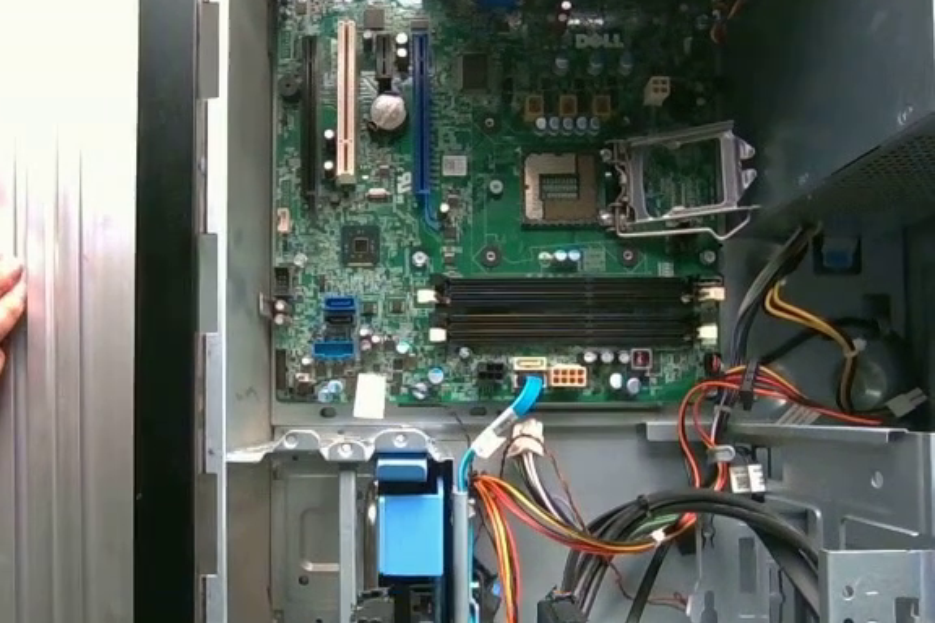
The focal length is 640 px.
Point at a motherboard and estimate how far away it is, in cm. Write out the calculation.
Pixel: (510, 176)
Edge pixels: (276, 200), (737, 200)
Apparent size = 737 - 276 = 461 px
Physical size ≈ 24.7 cm
Depth = focal length × physical size / apparent size = 640 × 24.7 / 461 = 34.3 cm
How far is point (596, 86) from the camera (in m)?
0.357
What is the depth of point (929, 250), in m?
0.345
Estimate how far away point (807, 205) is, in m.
0.304
